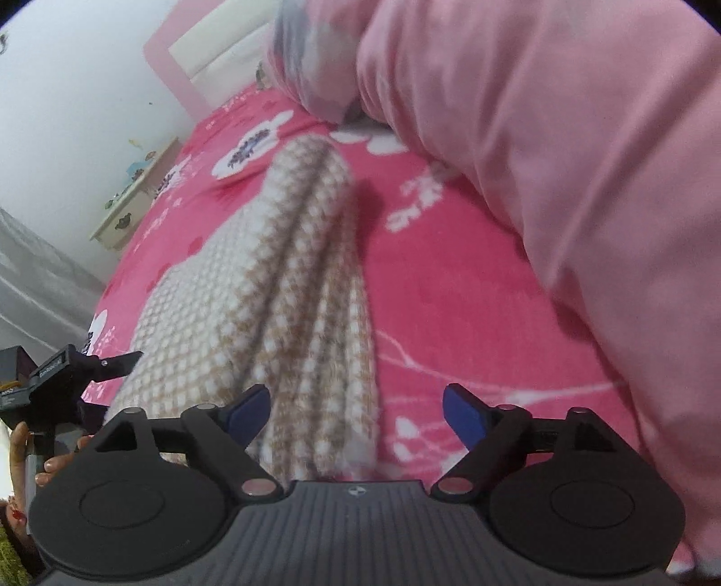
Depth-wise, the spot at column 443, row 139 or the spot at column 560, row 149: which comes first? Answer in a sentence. In the depth comparison of the spot at column 443, row 139 and the spot at column 560, row 149, the closer one is the spot at column 560, row 149.
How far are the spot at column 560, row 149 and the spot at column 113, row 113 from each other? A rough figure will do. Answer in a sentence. distance from the spot at column 560, row 149 to the spot at column 113, row 113 is roughly 71 in
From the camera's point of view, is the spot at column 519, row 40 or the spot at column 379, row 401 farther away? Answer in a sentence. Depth comparison of the spot at column 379, row 401 and the spot at column 519, row 40: the farther is the spot at column 379, row 401.
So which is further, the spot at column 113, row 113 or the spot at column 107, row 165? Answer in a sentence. For the spot at column 113, row 113 versus the spot at column 107, row 165, the deeper object is the spot at column 107, row 165.
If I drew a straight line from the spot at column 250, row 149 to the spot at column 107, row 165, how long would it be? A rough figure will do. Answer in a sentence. The segment joining the spot at column 250, row 149 and the spot at column 107, row 165 has a length of 51 in.
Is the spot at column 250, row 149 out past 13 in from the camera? yes
